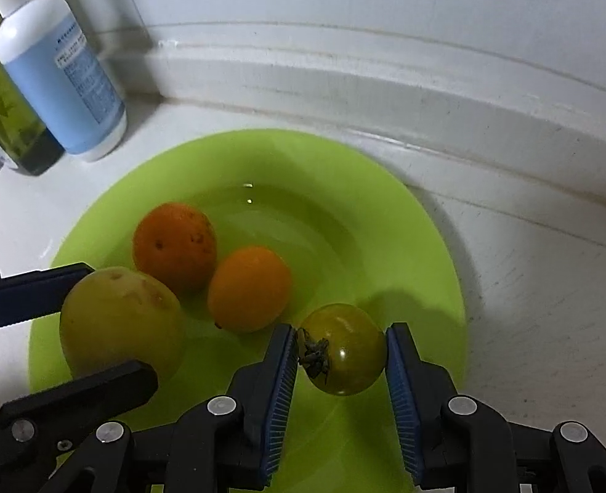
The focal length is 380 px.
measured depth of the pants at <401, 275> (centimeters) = no pants in view
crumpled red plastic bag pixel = not found
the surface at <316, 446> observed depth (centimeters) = 13
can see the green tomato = yes
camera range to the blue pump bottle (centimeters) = 19
